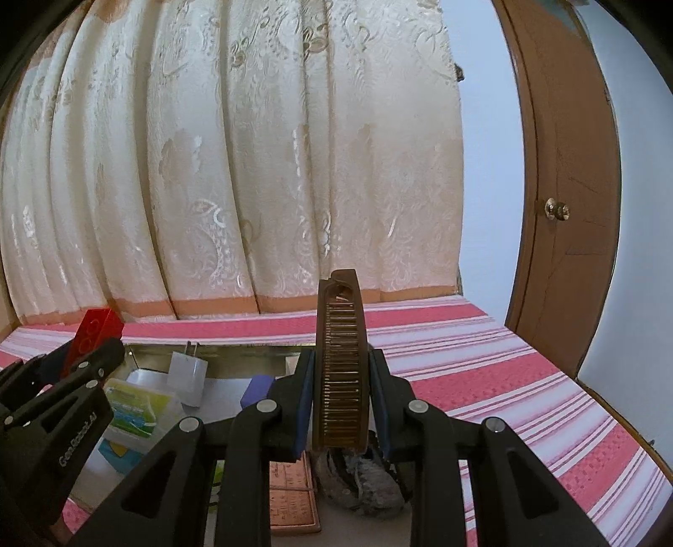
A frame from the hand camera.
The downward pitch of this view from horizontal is 18°.
